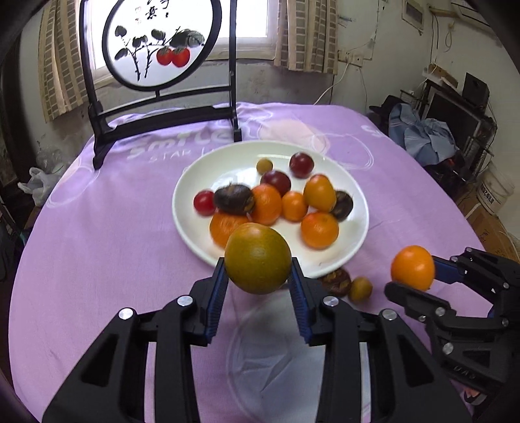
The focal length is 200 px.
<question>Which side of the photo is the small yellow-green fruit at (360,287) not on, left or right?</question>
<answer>left</answer>
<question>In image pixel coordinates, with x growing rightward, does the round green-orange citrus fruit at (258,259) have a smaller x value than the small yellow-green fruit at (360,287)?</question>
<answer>yes</answer>
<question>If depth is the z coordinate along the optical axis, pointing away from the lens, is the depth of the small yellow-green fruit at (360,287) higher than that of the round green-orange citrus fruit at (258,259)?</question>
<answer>yes</answer>
